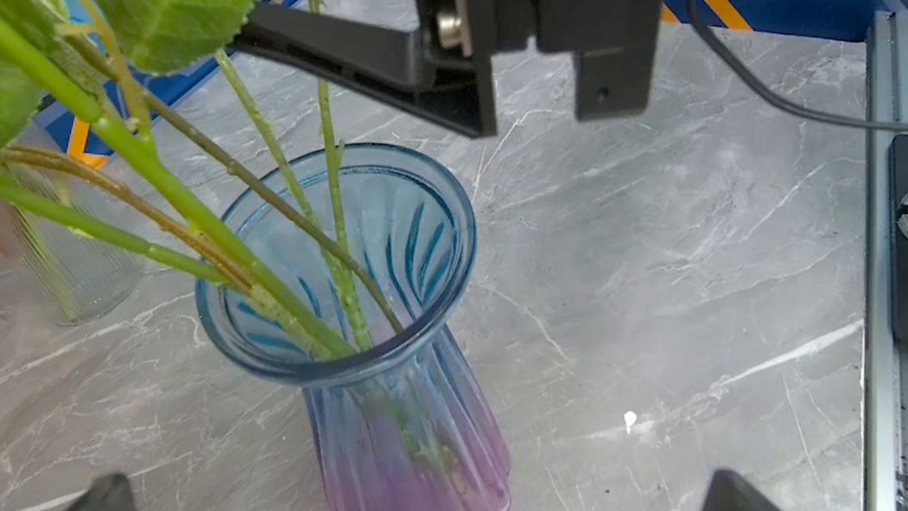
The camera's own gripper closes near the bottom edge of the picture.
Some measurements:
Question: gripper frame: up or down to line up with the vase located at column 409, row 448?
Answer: down

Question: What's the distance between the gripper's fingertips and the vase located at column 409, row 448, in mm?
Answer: 164

